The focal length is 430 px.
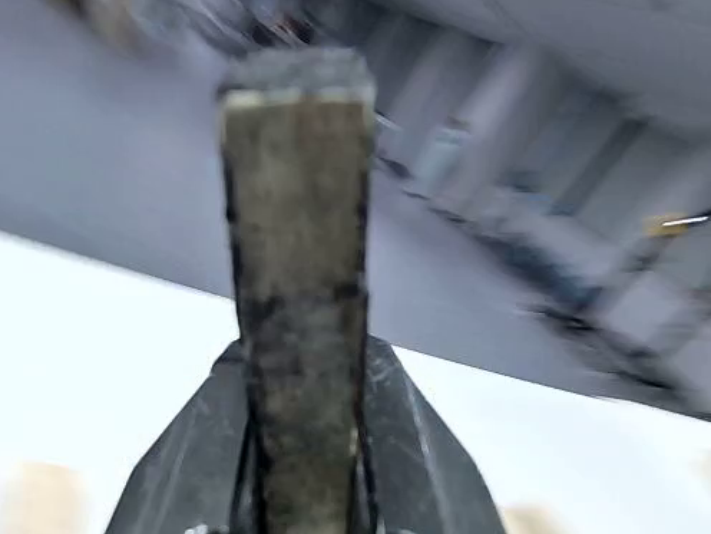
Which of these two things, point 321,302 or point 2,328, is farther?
point 2,328

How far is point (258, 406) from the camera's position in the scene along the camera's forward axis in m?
0.06

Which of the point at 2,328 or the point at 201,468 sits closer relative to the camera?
the point at 201,468

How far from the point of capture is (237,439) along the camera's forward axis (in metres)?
0.06

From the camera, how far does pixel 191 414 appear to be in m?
0.06

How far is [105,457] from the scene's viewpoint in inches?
9.52

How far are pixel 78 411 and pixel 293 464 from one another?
26.6 centimetres

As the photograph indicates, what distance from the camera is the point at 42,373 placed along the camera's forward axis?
10.31 inches

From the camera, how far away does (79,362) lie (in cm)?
28.6

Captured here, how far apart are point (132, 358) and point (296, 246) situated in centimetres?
32.0

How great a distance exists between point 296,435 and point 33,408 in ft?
0.88

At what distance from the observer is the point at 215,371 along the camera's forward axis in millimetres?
69

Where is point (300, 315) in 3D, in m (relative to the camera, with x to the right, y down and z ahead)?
(-0.007, 0.006, 0.053)

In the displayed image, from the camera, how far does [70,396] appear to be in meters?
0.26

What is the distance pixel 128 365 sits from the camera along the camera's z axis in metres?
0.31

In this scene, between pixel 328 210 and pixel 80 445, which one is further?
pixel 80 445

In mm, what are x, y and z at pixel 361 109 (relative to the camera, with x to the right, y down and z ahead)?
(1, -17, 49)

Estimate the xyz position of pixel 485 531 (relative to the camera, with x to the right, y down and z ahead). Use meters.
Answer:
(0.016, 0.033, 0.052)

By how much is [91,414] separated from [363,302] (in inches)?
11.14

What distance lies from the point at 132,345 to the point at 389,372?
0.32 metres
